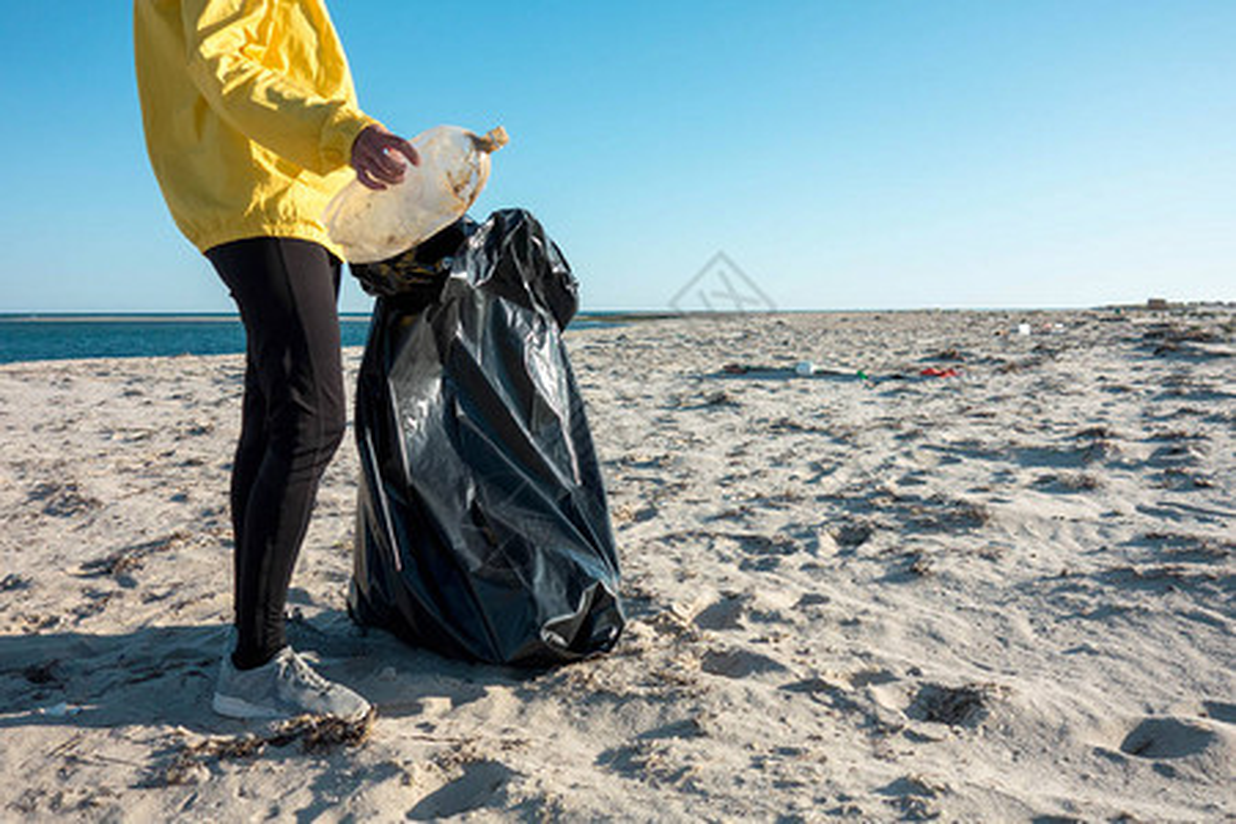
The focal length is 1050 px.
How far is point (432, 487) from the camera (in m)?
1.92
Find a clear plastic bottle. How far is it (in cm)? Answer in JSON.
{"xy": [413, 196], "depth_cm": 173.7}
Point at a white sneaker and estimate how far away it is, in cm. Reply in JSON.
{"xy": [281, 690], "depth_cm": 175.8}
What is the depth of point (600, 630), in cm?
198.4
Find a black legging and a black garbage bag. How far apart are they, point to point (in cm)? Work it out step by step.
Black legging: at (278, 418), depth ~ 170.9 cm
Black garbage bag: at (482, 457), depth ~ 196.7 cm
Difference across the image ~ 30.6 cm
Depth difference = 196.7 - 170.9 = 25.8 cm
Straight-line distance = sqrt(difference across the image**2 + depth difference**2) = sqrt(30.6**2 + 25.8**2) = 40.0 cm
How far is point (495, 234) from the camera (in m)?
2.00
